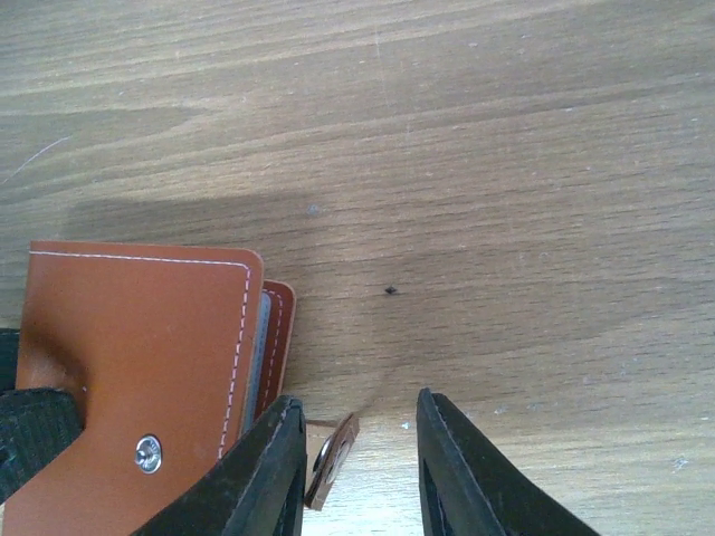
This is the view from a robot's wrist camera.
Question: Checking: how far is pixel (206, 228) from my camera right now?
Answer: 5.3 in

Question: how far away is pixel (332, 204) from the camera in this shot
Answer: 5.1 in

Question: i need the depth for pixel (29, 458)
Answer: 4.1 in

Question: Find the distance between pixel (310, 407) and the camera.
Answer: 5.0 in

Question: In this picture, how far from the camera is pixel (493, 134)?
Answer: 4.9 in

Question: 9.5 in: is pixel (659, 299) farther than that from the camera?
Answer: no

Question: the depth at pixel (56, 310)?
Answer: 4.7 in

